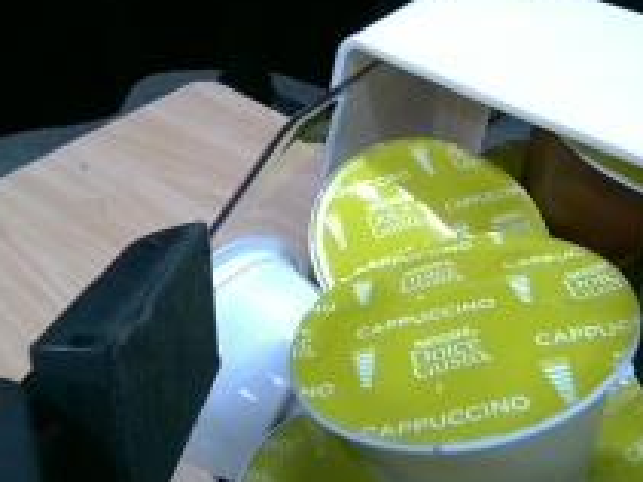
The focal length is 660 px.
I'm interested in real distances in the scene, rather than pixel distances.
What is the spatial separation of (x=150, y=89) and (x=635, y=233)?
136.8 cm

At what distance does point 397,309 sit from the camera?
0.338 ft

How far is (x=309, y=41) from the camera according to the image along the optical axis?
1486 mm

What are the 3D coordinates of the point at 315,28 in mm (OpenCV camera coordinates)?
(-11, -465, 1460)

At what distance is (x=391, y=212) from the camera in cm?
14.7

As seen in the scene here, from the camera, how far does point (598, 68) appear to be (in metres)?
0.14

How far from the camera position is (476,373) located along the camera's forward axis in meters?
0.09

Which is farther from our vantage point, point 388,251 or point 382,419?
point 388,251

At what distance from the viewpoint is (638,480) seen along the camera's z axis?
0.323 feet

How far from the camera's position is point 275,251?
138mm

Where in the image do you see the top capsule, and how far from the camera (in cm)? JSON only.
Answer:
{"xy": [461, 355], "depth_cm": 9.1}

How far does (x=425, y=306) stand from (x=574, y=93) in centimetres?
6.5

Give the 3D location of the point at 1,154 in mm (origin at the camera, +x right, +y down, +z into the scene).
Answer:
(-649, -177, 1396)

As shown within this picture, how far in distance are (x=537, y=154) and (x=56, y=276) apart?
359mm

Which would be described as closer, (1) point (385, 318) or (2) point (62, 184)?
(1) point (385, 318)

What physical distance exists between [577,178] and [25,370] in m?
0.33

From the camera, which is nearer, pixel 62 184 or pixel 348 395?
pixel 348 395

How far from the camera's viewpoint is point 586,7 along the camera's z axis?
168 millimetres

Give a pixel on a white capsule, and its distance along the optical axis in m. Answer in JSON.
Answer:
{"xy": [251, 340], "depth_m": 0.124}
